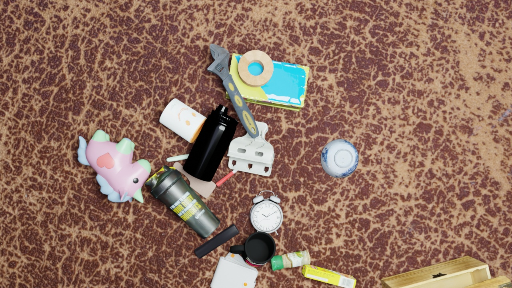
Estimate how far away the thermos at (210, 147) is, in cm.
98.9
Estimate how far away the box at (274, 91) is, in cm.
103.0
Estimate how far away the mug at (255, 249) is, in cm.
99.2
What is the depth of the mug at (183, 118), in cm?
101.1
